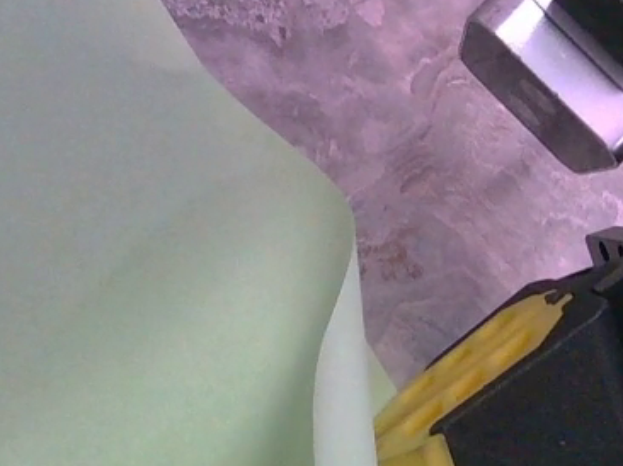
1. Depth of the spot at pixel (508, 170) minus depth of the spot at pixel (84, 392)?
10.6 cm
2. What's the camera depth reading for the spot at pixel (230, 454)?
12.1 cm
3. In three-dimensional space, how far apart are the spot at pixel (421, 213) and the spot at pixel (31, 11)?
11.0 cm
4. Compute the depth of the spot at pixel (147, 376) in camera coordinates.
11.9 cm
